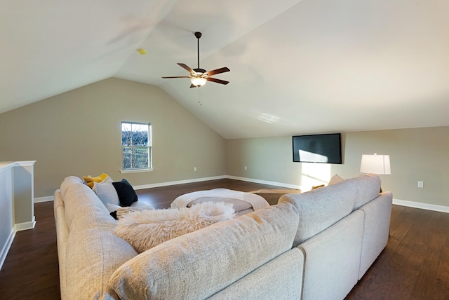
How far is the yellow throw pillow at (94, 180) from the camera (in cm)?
280.3
